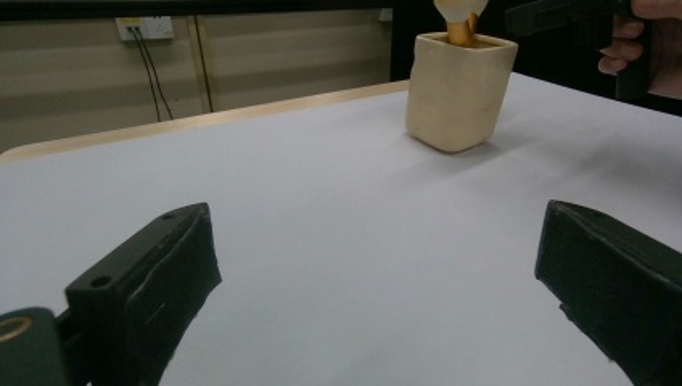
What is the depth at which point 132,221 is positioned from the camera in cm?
26.6

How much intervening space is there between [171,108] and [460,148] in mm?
1326

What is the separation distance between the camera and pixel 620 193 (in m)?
0.322

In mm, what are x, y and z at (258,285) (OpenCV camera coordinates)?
(-52, 58, 219)

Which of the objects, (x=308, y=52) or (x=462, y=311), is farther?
(x=308, y=52)

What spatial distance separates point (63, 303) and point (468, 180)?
1.055ft

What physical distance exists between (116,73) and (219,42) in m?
0.389

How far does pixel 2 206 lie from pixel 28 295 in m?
0.118

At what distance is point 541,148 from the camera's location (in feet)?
1.298

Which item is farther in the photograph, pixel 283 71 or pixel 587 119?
pixel 283 71

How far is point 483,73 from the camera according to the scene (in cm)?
32.5

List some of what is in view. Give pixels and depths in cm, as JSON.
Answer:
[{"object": "cup", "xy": [459, 89], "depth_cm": 33.2}]

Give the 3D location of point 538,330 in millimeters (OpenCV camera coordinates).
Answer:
(112, 78, 198)

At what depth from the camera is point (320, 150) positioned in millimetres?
374

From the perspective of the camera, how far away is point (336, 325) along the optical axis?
0.645 feet

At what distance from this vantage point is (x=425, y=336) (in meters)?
0.193

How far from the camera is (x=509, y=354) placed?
0.607 ft
